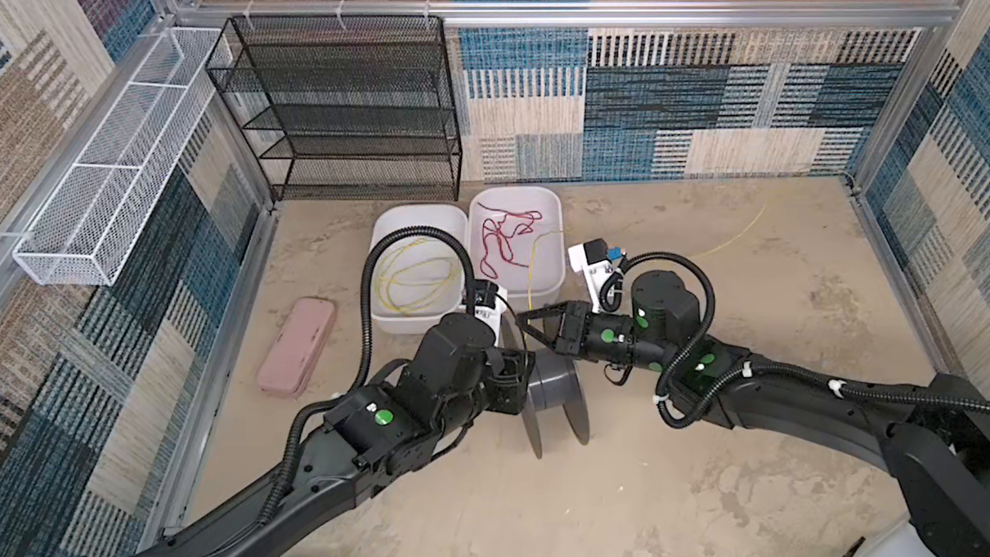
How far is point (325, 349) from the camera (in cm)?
100.2
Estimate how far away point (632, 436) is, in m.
0.910
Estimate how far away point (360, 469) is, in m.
0.505
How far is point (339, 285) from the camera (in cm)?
108.6
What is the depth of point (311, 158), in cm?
118.2
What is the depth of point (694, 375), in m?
0.650
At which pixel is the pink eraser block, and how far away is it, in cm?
(289, 363), 95.5 cm
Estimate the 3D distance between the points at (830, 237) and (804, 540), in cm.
56.4
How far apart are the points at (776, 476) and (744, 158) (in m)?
0.634
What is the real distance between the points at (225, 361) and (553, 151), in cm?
69.2
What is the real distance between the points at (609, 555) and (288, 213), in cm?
83.4
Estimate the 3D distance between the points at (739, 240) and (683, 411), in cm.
45.9
